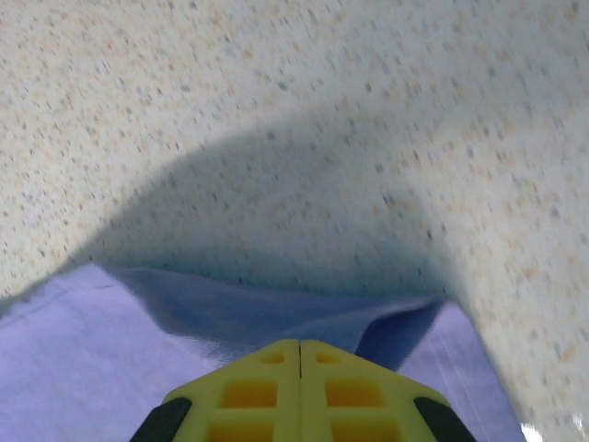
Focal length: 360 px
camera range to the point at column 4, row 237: 10 inches.
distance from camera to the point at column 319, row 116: 7 inches.
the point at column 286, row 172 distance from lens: 7 inches.
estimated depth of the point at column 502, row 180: 6 inches.
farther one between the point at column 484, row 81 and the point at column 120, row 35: The point at column 120, row 35.
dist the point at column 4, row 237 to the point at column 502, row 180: 12 inches.
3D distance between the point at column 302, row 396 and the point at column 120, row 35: 9 inches.
